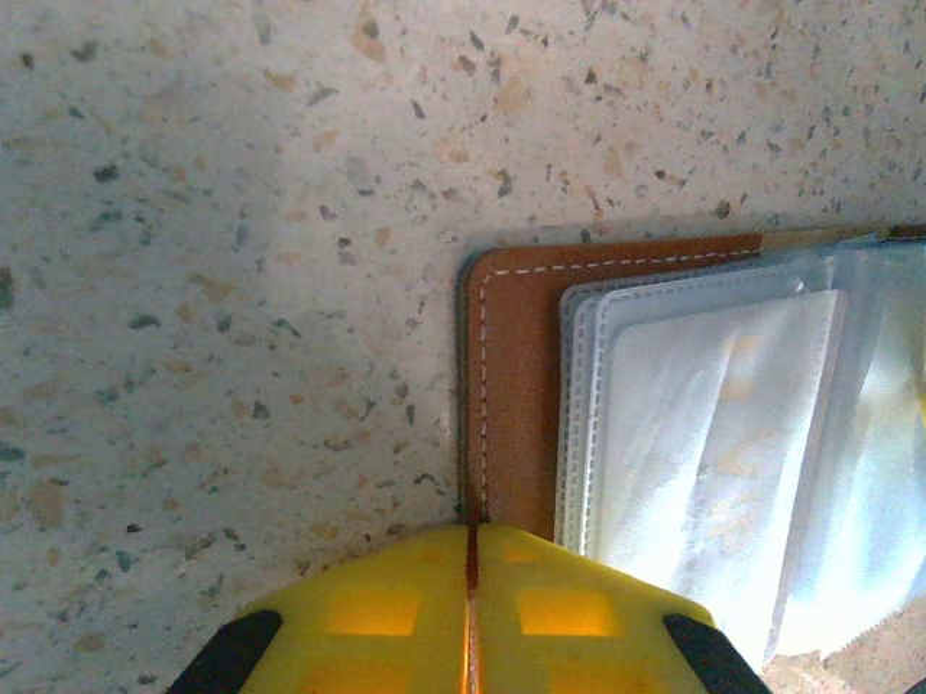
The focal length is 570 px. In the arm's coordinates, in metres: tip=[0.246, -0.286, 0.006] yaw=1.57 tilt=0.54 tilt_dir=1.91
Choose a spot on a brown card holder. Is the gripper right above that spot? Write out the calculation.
Brown card holder: at (512, 288)
Where the gripper would land: (469, 551)
Error right in the picture ≈ 0.006 m
Error up in the picture ≈ 0.043 m
Picture right, in the arm's axes = (cos(yaw), sin(yaw)) = (cos(1.57), sin(1.57)) = (0.001, 1.000)
Picture up, in the arm's axes = (-sin(yaw), cos(yaw)) = (-1.000, 0.001)
Move = error right × picture right + error up × picture up = 0.006 × (0.001, 1.000) + 0.043 × (-1.000, 0.001) = (-0.043, 0.006) m
New position = tip + move = (0.246, -0.286) + (-0.043, 0.006) = (0.203, -0.280) m
Length of the move = √((-0.043)² + 0.006²) = 0.043 m
Lined up (within 0.02 m)? 0.043 ≥ 0.02, so no
